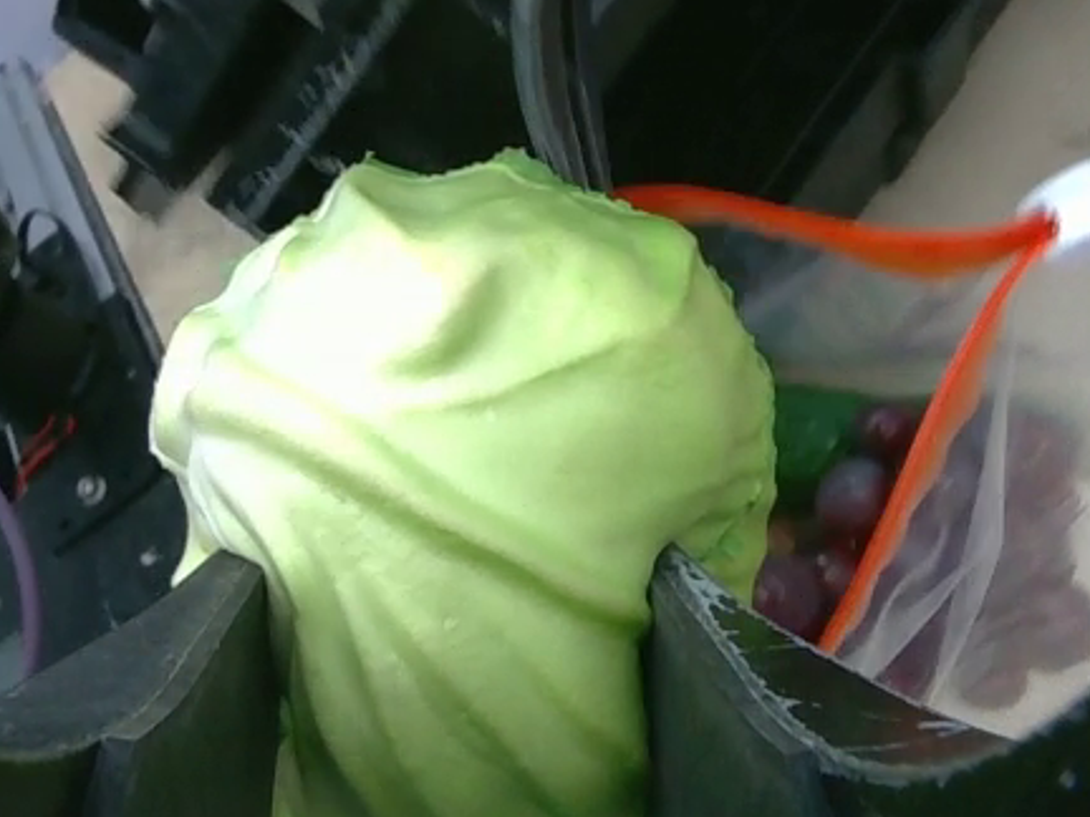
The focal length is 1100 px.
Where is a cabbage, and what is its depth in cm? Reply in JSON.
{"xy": [465, 409], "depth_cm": 12.2}
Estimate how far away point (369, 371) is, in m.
0.12
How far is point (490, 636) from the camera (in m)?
0.12
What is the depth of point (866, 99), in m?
0.34
